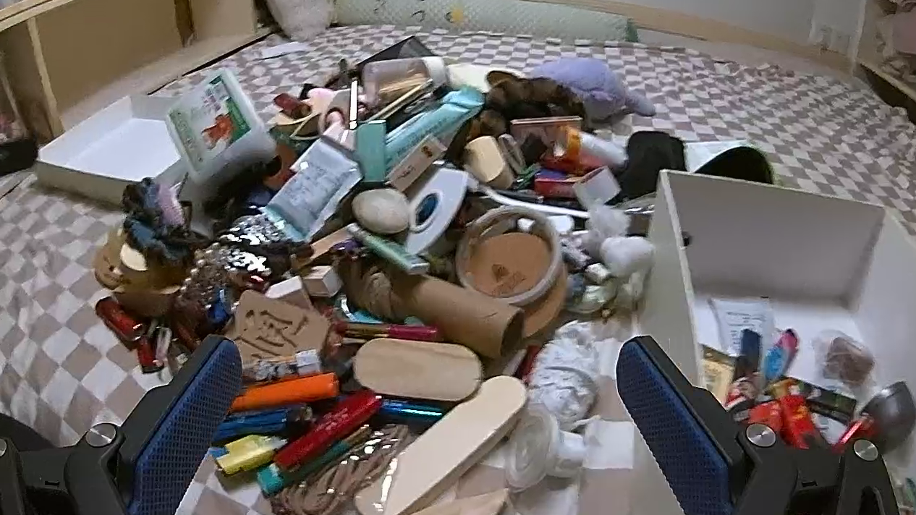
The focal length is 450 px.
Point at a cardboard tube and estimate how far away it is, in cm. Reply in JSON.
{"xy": [472, 319], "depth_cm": 31.3}
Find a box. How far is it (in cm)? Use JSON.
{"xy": [786, 231], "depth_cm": 31.1}
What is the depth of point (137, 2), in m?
0.95
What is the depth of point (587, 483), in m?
0.23
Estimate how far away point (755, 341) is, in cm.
28.3
